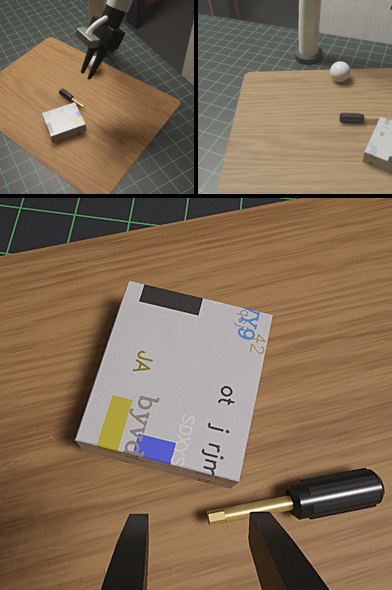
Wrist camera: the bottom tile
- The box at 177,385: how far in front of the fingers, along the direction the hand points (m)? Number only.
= 0.151
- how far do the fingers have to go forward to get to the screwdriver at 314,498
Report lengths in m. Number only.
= 0.125
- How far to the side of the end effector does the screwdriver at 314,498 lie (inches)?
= 3.1 to the right
